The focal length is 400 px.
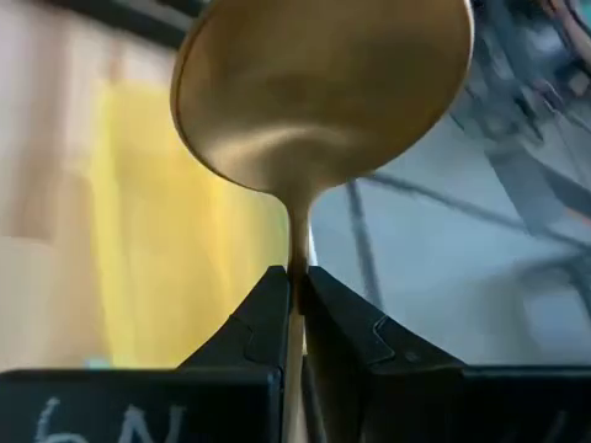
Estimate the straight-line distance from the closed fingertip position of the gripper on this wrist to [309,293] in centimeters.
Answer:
1.4

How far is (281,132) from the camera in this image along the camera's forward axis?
0.334 feet

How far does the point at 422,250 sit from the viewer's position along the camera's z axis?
2115mm

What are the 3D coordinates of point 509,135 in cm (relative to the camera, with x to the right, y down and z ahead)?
(174.0, -70.0, 339.0)

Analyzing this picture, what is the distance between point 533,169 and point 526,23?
125.5 cm

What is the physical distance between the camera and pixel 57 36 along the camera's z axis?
305 millimetres

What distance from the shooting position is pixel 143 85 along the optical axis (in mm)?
316

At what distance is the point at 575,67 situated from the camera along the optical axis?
9.230ft

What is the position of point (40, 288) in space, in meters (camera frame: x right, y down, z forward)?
(-0.156, 0.041, 0.232)

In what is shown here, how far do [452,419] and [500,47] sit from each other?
3.329 meters

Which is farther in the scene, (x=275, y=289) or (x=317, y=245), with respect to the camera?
(x=317, y=245)

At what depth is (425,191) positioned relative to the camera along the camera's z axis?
2.365 m

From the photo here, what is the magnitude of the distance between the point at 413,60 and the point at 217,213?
0.265 metres

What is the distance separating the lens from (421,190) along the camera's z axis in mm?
2346

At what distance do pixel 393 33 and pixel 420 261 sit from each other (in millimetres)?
2074

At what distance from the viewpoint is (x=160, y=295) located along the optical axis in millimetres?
279

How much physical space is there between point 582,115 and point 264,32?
5.049 meters

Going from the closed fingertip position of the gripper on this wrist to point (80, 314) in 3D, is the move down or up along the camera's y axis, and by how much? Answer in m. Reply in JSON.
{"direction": "down", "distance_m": 0.041}

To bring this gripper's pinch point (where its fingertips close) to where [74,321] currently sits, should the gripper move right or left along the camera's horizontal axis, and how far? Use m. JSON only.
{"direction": "left", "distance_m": 0.139}

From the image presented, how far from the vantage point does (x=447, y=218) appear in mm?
2401

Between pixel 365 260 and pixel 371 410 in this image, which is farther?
pixel 365 260

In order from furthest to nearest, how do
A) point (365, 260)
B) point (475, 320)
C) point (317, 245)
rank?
point (475, 320) > point (365, 260) > point (317, 245)

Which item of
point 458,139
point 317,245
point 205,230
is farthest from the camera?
point 458,139

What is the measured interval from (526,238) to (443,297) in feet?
4.270

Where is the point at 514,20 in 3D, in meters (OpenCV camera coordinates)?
(1.551, -1.433, 2.935)

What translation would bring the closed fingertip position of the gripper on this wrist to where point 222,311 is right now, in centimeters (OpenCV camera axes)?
(-5.9, 5.2, 19.5)

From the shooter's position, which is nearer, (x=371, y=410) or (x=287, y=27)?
(x=371, y=410)
